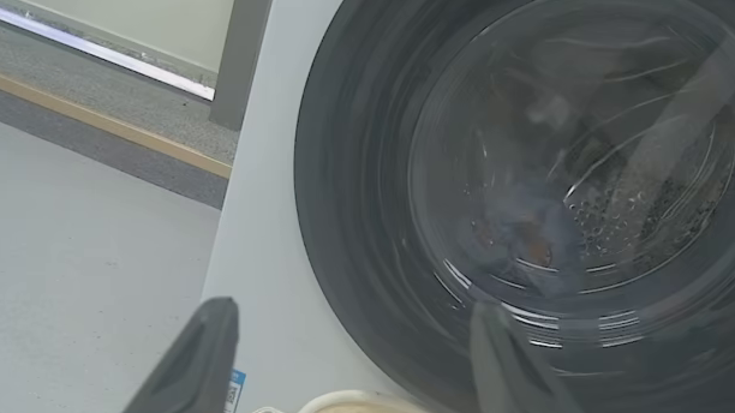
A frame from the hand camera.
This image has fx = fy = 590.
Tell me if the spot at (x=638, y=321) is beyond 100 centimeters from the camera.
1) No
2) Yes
1) No
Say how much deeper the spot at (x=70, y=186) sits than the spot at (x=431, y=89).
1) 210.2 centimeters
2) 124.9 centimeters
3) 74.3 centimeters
3) 74.3 centimeters
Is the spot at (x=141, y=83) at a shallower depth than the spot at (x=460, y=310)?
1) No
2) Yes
1) No
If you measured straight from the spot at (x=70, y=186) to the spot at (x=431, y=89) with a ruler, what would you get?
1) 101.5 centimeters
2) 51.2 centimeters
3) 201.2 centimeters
1) 101.5 centimeters
